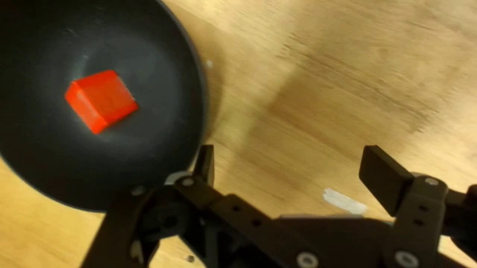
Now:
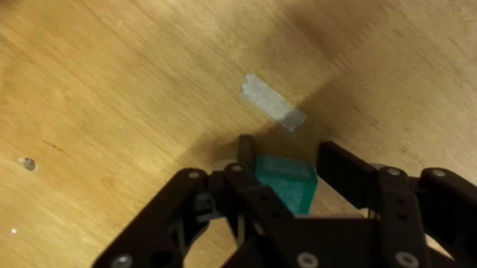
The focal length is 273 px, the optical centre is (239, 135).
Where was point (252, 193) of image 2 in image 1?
on the gripper
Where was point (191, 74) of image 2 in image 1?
[292, 194]
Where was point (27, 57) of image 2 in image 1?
hidden
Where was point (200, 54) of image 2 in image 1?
[296, 183]
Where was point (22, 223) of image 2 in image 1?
out of view
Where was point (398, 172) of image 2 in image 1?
on the gripper
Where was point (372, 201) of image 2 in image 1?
on the gripper
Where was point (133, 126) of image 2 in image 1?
hidden
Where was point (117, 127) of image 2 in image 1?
hidden
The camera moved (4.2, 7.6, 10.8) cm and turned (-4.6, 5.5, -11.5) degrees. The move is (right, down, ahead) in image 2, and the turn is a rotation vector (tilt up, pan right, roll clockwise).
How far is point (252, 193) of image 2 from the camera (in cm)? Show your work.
Same point in image 1: it moves with the camera, so can't triangulate
Estimated depth ≈ 9.8 cm
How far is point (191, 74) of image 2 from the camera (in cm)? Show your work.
Same point in image 1: (292, 194)
Lens distortion: small
Without the rotation = (292, 194) rotated by (4.6, -5.5, 11.5) degrees = (255, 177)
Shift in y = 177 - 74 = 103 px
Pixels from centre = 177 - 135 = 42 px
Depth = (focal length · move down - pixels from centre · move ahead) / shift = (273 · 7.6 - 42 · 10.8) / 103 = (2074.8 - 453.6) / 103 = 1621.2 / 103 = 15.7 cm
